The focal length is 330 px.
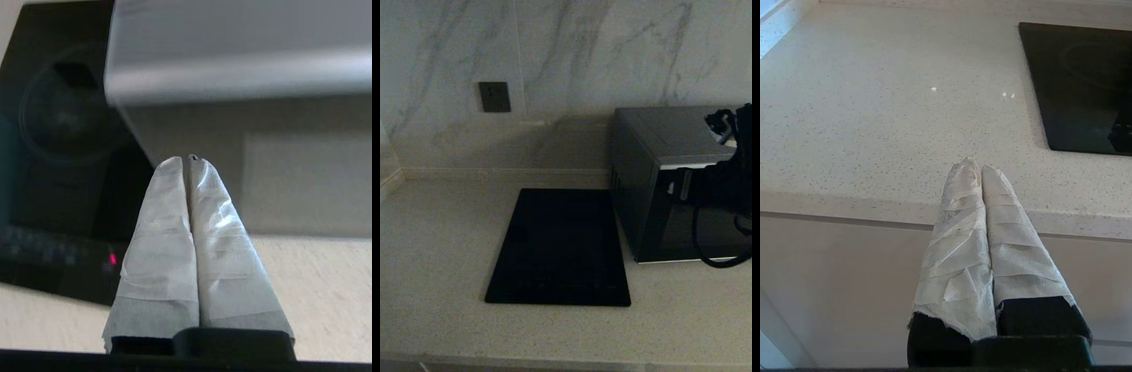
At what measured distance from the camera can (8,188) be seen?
15.19 inches

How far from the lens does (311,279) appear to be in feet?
1.10

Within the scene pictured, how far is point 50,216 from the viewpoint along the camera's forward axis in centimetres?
36.5

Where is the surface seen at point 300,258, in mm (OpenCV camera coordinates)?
(113, 72, 342)

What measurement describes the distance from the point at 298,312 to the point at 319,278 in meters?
0.04

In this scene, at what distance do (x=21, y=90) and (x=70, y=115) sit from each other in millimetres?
92

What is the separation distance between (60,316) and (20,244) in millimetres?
95

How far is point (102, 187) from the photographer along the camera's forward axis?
14.30 inches

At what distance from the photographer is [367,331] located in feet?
1.04

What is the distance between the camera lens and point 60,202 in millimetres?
367

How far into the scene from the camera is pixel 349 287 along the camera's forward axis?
330 millimetres

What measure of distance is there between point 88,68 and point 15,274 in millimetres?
263

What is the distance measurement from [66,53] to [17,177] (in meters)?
0.18

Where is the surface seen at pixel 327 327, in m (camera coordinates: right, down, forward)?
(0.131, 0.132, 0.322)

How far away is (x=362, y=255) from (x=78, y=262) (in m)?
0.29

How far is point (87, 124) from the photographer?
1.276 feet

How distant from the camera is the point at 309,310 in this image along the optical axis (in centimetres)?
32.7

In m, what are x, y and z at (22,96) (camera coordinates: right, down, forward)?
(-0.217, -0.119, 0.419)
